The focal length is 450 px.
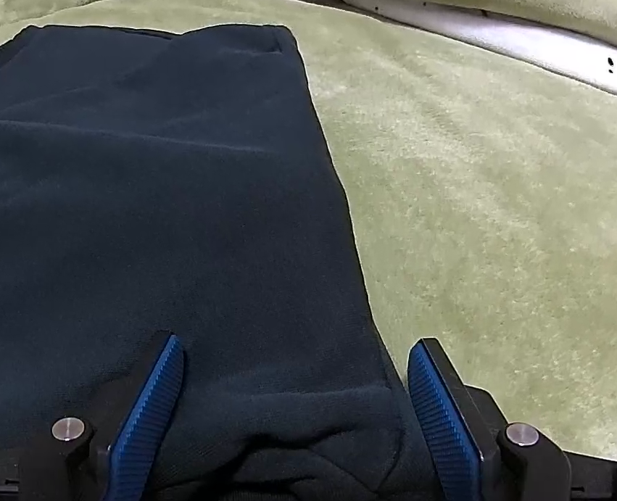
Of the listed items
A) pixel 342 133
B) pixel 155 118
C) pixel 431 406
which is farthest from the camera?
pixel 342 133

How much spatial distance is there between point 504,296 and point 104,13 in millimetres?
382

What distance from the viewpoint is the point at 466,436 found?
0.078m

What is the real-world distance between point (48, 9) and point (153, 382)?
42.4cm

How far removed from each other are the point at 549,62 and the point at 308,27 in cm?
21.0

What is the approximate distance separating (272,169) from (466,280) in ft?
0.267

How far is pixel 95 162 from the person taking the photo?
0.145 metres

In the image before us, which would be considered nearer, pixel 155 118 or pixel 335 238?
pixel 335 238

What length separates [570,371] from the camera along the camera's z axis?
13.4 centimetres

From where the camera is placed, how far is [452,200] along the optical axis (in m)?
0.190

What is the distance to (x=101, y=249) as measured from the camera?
0.419 ft

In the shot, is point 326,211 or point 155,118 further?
point 155,118

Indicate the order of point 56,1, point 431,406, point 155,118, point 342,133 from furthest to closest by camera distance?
1. point 56,1
2. point 342,133
3. point 155,118
4. point 431,406

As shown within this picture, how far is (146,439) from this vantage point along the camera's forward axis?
0.272 ft

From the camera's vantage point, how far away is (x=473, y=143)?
0.735ft

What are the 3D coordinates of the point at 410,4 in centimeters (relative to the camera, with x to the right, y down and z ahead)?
(9.2, -21.7, 34.8)

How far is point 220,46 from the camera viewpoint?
216 mm

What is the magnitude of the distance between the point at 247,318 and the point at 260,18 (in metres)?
0.295

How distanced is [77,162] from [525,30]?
0.364 metres

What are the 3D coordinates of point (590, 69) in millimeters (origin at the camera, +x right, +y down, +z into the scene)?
(252, -157, 316)

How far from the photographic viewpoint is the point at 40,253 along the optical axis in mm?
126

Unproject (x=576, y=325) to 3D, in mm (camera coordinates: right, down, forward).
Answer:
(102, 30, 147)
